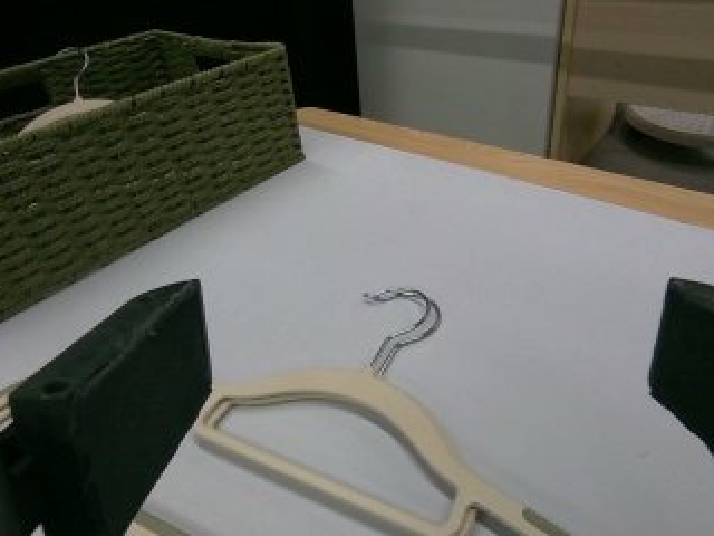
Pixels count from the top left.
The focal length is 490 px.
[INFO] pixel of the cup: Not in this picture
[INFO] depth to the spot at pixel (418, 182): 477 mm
[INFO] basket (x, y): (81, 177)
